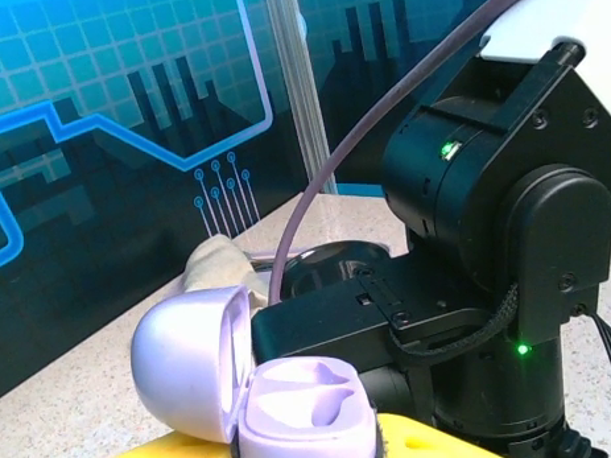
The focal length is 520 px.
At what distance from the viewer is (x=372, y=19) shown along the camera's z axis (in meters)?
0.825

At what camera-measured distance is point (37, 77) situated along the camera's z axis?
0.618 meters

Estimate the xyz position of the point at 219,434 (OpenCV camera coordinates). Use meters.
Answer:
(-0.012, 0.029, 0.070)

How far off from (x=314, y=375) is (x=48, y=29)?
2.210 ft

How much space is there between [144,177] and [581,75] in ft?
2.172

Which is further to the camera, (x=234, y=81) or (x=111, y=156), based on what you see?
(x=234, y=81)

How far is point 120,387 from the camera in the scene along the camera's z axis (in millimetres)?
563

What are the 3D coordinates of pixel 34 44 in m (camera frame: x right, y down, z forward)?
(-0.320, -0.218, 0.613)

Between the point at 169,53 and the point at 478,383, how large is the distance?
0.693 metres

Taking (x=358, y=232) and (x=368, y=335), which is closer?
(x=368, y=335)

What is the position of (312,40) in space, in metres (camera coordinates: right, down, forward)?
(0.011, -0.326, 0.908)

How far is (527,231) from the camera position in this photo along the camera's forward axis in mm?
148

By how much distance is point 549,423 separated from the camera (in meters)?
0.201

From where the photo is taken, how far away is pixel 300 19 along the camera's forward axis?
89.5 centimetres

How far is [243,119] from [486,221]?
754 mm

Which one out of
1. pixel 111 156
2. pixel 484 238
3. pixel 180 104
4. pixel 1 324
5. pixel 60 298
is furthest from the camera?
pixel 180 104

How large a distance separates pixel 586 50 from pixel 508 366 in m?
0.110

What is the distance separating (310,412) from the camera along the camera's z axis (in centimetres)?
7.5

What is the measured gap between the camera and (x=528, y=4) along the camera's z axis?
0.186 m

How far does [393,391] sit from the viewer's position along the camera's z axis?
7.22 inches

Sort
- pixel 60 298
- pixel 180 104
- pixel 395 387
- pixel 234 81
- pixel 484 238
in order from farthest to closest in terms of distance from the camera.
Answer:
pixel 234 81 > pixel 180 104 > pixel 60 298 > pixel 395 387 > pixel 484 238

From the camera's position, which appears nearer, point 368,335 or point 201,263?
point 368,335

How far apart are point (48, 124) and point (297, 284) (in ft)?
1.190
